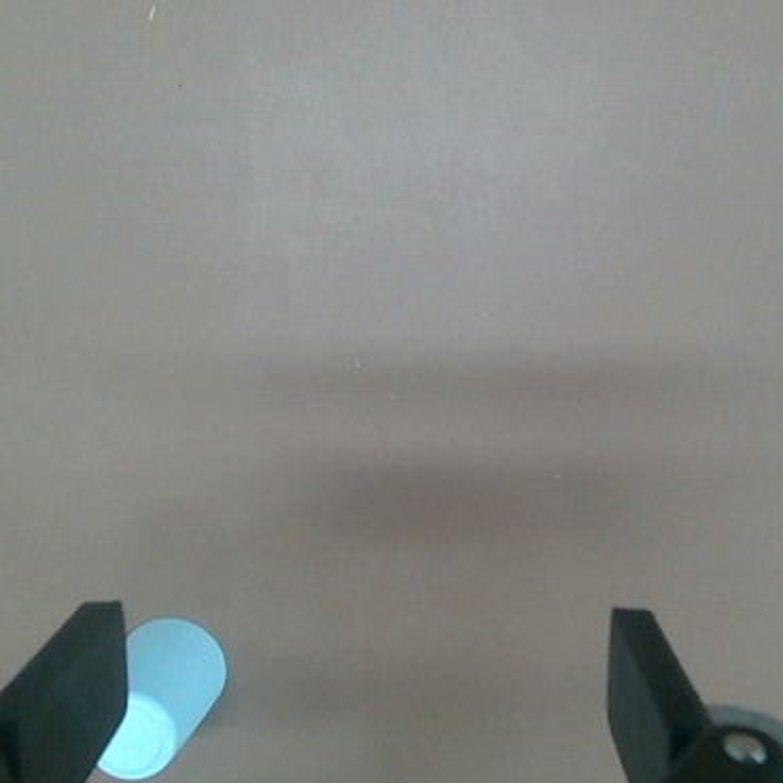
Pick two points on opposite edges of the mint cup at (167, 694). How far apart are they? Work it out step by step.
Actual size ≈ 10.7 cm
Opposite edges: (148, 776), (186, 620)
Apparent size = √((186 − 148)² + (776 − 620)²) = 161 px
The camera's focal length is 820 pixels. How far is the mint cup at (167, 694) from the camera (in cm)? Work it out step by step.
Depth = focal length × actual size ÷ apparent size = 820 × 10.7 ÷ 161 = 54.5 cm
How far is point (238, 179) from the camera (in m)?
0.534
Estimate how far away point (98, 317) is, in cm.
54.5
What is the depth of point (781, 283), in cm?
54.0
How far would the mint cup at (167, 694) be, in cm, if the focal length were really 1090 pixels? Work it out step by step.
Depth = focal length × actual size ÷ apparent size = 1090 × 10.7 ÷ 161 = 72.4 cm
